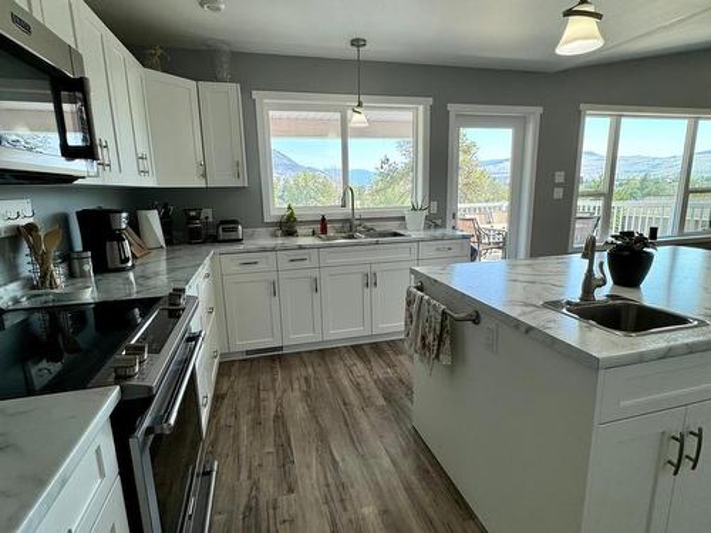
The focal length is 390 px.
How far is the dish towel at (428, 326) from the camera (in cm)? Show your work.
Opposite edges: (429, 295), (429, 365)
True span ≈ 30.5 cm
Apparent span = 365 − 295 = 70 px
Depth = focal length × true span ÷ apparent span = 390 × 30.5 ÷ 70 = 169.9 cm
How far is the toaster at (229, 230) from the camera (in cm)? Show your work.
Opposite edges: (216, 230), (243, 230)
True span ≈ 21.7 cm
Apparent span = 243 − 216 = 27 px
Depth = focal length × true span ÷ apparent span = 390 × 21.7 ÷ 27 = 313.4 cm
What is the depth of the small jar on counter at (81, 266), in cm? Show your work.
Opposite edges: (81, 250), (81, 278)
True span ≈ 14.0 cm
Apparent span = 278 − 250 = 28 px
Depth = focal length × true span ÷ apparent span = 390 × 14.0 ÷ 28 = 195.0 cm
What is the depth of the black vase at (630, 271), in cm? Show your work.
Opposite edges: (606, 259), (654, 259)
True span ≈ 20.0 cm
Apparent span = 654 − 606 = 48 px
Depth = focal length × true span ÷ apparent span = 390 × 20.0 ÷ 48 = 162.5 cm
